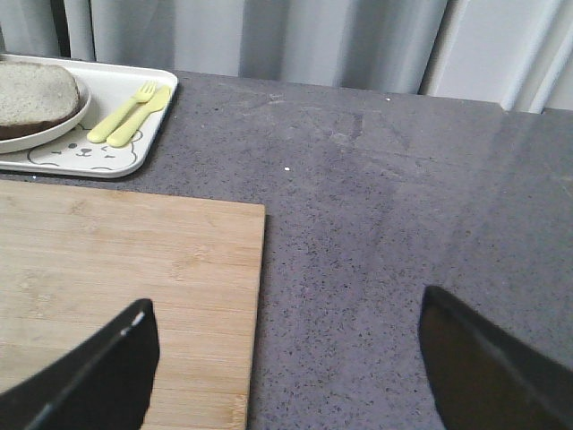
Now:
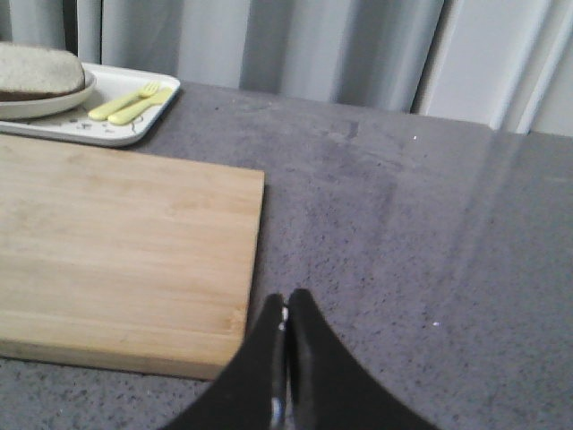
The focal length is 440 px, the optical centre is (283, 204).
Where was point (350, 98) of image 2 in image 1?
[356, 78]
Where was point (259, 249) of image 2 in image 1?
[260, 304]
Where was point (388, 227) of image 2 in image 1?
[387, 262]
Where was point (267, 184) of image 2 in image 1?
[268, 215]
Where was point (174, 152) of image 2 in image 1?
[175, 179]
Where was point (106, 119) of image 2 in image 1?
[105, 141]
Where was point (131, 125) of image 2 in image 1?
[130, 146]
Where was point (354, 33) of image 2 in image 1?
[359, 11]
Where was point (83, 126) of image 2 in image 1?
[83, 153]
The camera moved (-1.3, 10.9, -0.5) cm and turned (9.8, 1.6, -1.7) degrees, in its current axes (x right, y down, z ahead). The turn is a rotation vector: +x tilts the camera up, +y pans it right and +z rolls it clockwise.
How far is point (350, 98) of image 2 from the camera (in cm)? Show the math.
In image 1: (356, 78)
Lens distortion: small
With the camera's turn undone = (356, 78) rotated by (-9.8, -1.6, 1.7) degrees = (344, 159)
Disparity in y = 159 - 98 = 61 px
Pixels from centre = 159 - 204 = -45 px
Depth = (focal length * move down - pixels from centre * move ahead) / disparity = (440 * 10.9 - (-45) * (-0.5)) / 61 = (4796 - 22.5) / 61 = 4773.5 / 61 = 78.3 cm
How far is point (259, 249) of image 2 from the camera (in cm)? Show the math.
In image 1: (260, 304)
Lens distortion: small
With the camera's turn undone = (260, 304) rotated by (-9.8, -1.6, 1.7) degrees = (242, 387)
Disparity in y = 387 - 249 = 138 px
Pixels from centre = 387 - 204 = 183 px
Depth = (focal length * move down - pixels from centre * move ahead) / disparity = (440 * 10.9 - 183 * (-0.5)) / 138 = (4796 - (-91.5)) / 138 = 4887.5 / 138 = 35.4 cm
